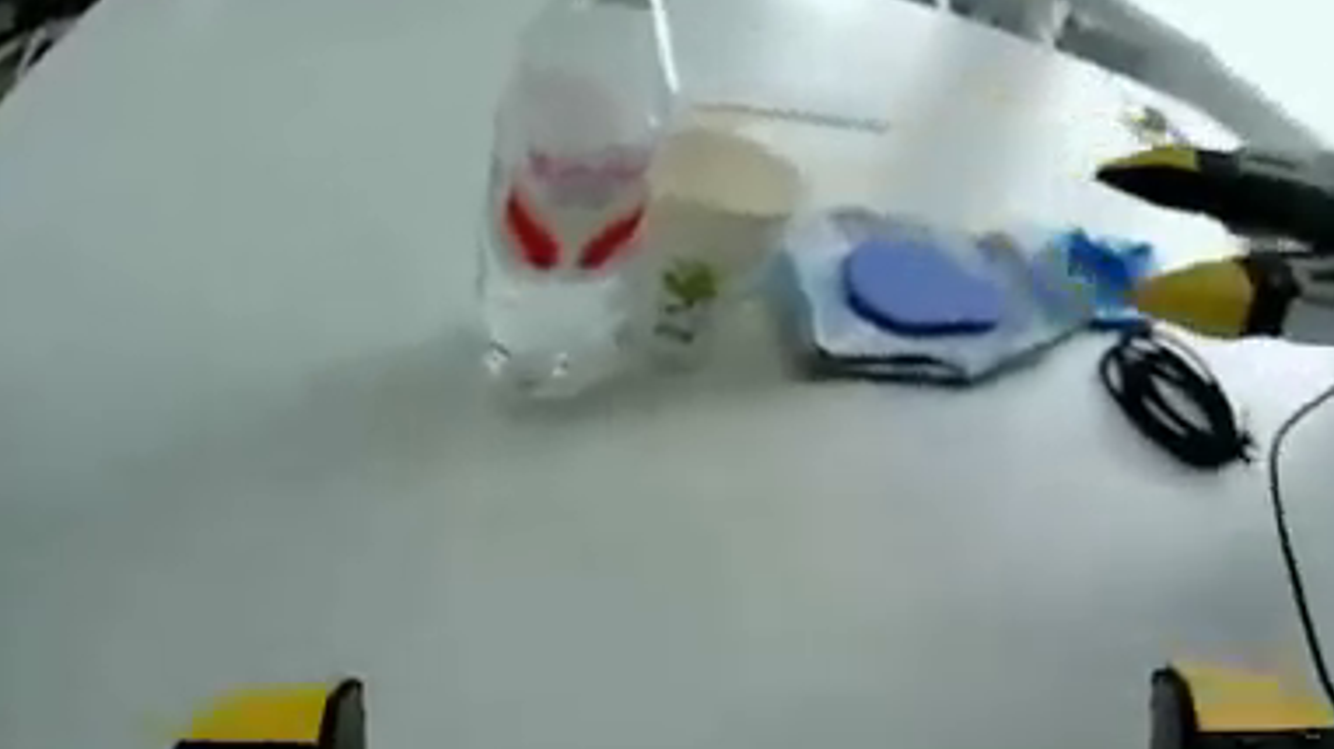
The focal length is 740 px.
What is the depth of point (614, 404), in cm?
29.1
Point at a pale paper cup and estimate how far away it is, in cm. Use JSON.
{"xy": [719, 197], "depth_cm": 27.4}
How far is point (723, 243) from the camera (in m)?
0.281
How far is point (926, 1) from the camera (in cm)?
192.6
